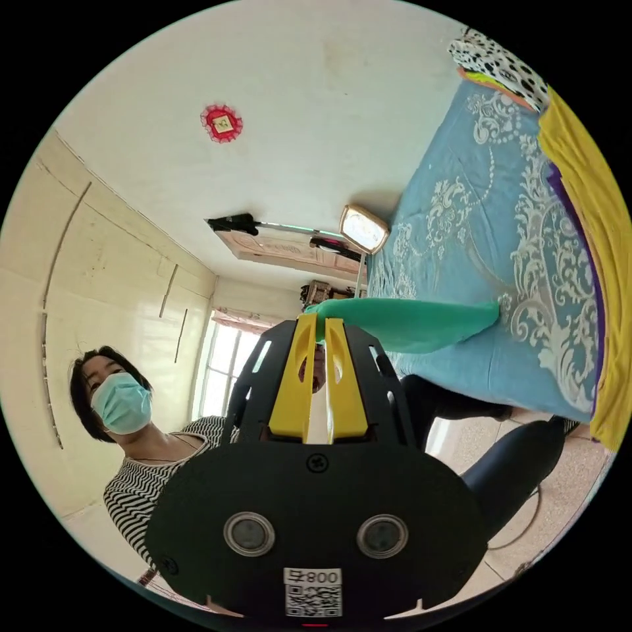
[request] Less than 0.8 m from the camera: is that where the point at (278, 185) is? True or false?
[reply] false
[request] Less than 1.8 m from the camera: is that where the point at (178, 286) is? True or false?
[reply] false
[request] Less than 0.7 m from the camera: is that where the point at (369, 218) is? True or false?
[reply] false
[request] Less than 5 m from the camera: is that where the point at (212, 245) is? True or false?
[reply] true
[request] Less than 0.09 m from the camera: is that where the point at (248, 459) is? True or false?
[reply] true
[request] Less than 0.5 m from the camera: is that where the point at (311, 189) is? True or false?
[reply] false
